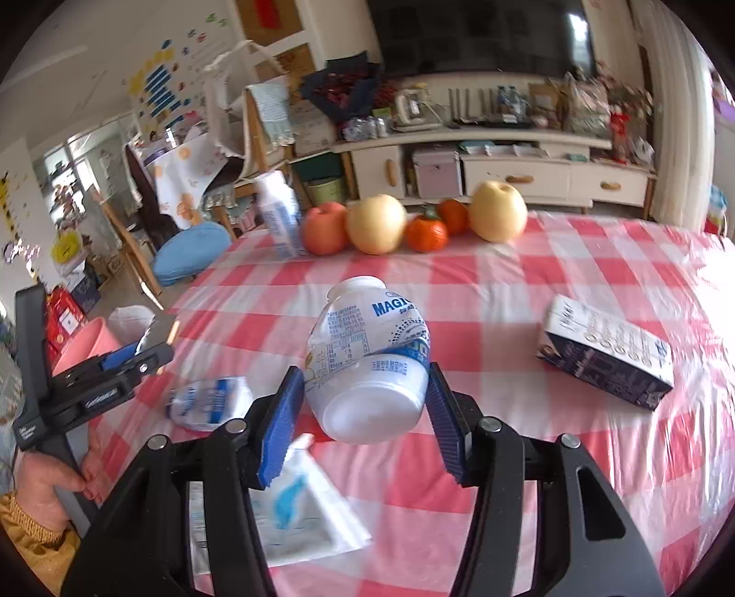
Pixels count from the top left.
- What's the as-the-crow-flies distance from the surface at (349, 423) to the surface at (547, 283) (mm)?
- 270 mm or so.
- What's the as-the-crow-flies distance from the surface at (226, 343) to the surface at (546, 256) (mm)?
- 407 mm or so.
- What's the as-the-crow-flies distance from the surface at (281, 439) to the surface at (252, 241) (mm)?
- 513 mm or so.
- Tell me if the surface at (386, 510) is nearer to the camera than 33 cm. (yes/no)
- yes
